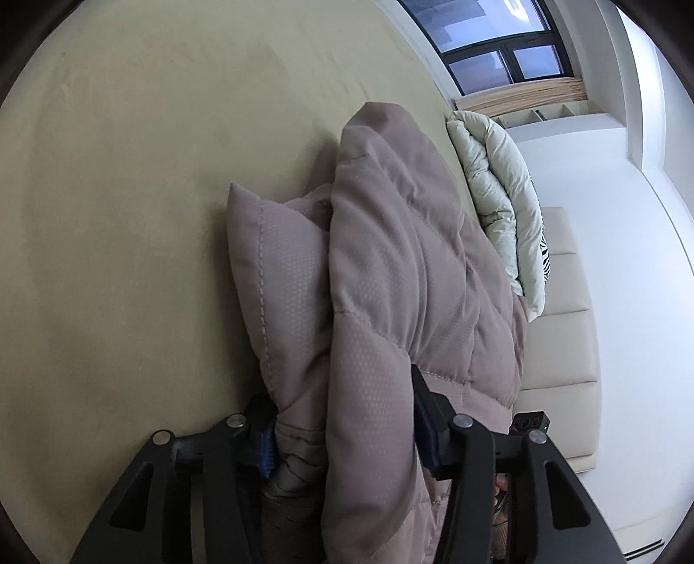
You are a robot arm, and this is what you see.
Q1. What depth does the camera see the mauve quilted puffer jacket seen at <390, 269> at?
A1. 10 centimeters

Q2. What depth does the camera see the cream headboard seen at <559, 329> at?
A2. 120 centimeters

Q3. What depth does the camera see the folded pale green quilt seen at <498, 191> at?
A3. 83 centimeters

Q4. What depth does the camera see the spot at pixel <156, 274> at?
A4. 8 centimeters

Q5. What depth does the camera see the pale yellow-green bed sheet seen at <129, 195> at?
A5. 7 centimeters

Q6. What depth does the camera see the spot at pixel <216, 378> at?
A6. 9 centimeters

